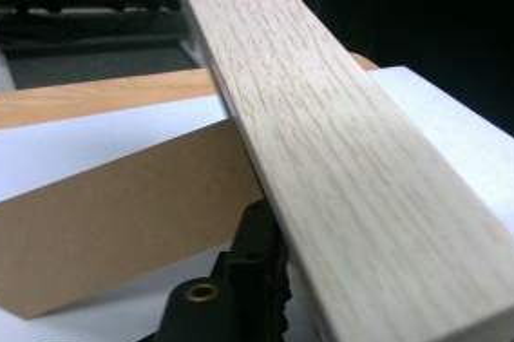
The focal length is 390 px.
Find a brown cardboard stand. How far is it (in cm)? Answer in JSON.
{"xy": [51, 247], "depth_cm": 20.1}
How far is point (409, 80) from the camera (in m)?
0.54
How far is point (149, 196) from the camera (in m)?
0.19
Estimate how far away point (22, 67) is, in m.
1.46
